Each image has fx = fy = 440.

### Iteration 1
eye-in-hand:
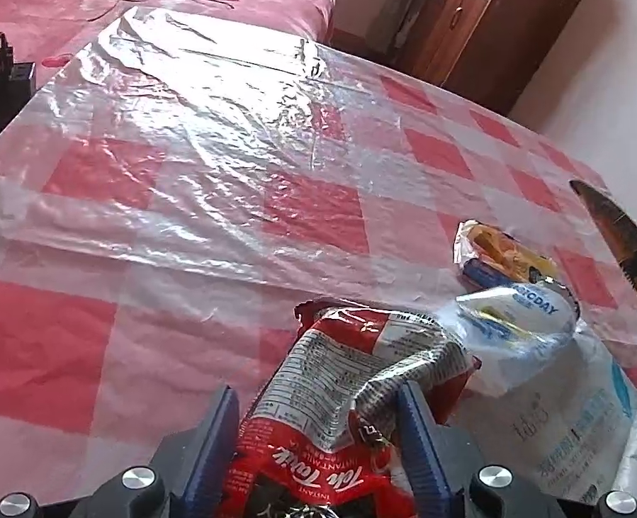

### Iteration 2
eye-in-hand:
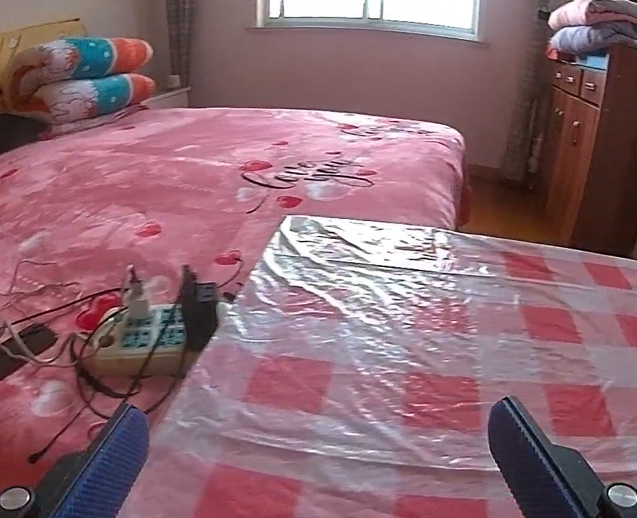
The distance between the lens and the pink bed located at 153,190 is 94 cm.
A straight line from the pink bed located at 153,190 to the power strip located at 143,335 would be 56 cm long.
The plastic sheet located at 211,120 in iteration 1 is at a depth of 27 cm.
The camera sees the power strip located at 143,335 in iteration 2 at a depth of 47 cm.
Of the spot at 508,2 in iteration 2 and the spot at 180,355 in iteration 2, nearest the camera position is the spot at 180,355 in iteration 2.
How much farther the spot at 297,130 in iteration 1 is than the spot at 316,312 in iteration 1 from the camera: 16 cm.
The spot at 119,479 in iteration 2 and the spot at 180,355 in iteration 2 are 37 cm apart.
